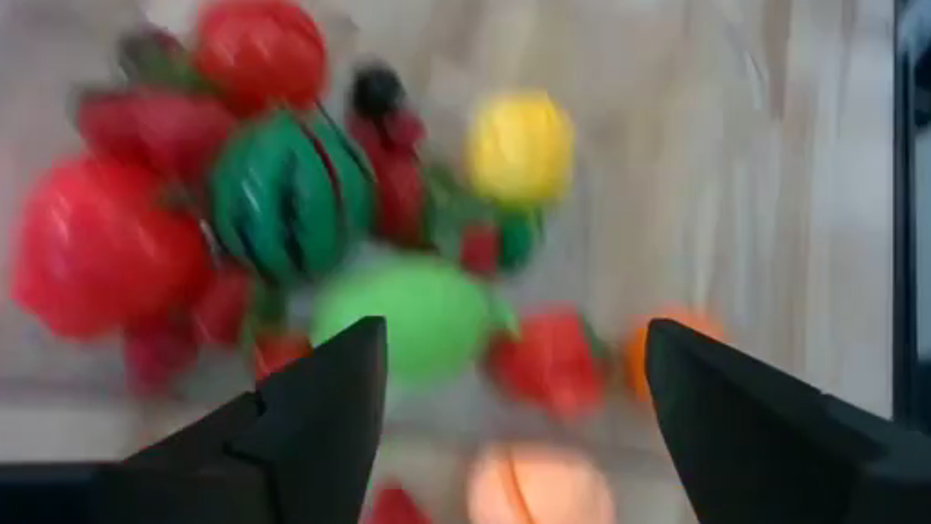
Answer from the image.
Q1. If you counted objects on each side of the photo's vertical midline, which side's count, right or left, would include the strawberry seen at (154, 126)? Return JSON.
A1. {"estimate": "left"}

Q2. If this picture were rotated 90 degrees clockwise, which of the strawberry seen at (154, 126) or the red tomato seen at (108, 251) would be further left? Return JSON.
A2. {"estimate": "the red tomato"}

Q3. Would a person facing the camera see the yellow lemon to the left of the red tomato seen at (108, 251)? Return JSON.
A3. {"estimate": "yes"}

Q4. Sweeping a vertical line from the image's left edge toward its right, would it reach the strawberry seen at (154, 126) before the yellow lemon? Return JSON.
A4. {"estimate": "yes"}

